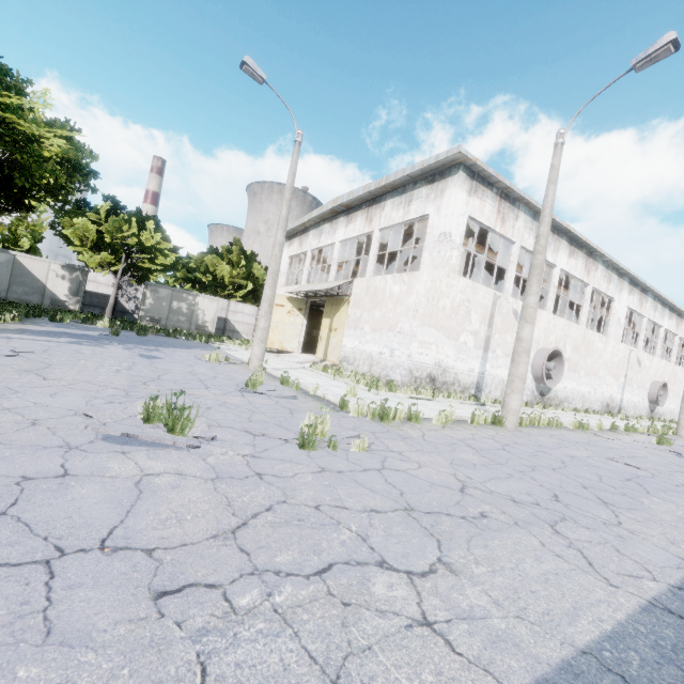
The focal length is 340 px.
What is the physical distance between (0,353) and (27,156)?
7560mm

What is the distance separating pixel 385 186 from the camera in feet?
58.2

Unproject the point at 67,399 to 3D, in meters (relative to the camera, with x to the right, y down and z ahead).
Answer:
(-3.92, 0.82, 4.89)

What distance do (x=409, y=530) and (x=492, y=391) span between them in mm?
15363

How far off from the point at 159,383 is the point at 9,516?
17.3 ft

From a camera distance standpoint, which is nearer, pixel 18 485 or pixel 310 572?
pixel 310 572

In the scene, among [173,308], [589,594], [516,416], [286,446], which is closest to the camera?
[589,594]

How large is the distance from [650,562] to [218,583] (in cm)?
389

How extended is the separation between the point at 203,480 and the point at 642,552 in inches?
173

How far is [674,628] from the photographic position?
2.32m

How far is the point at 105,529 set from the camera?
224 cm

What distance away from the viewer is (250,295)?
3419cm

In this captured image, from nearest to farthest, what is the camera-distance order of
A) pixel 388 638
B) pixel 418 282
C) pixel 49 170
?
pixel 388 638 < pixel 49 170 < pixel 418 282

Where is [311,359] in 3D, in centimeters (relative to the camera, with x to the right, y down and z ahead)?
(-189, 109, 2119)

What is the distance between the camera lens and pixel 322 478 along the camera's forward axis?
3.77m

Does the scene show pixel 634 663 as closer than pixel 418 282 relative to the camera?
Yes

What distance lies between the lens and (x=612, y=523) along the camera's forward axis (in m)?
4.05

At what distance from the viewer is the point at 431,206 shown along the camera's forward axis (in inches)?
601

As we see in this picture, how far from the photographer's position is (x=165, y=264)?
24281 millimetres

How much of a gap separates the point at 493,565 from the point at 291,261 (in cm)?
2930

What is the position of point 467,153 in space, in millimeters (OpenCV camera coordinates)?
(5043, -7575, 13734)

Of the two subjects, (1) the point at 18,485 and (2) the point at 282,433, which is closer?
(1) the point at 18,485

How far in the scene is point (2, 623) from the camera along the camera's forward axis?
1.50 metres
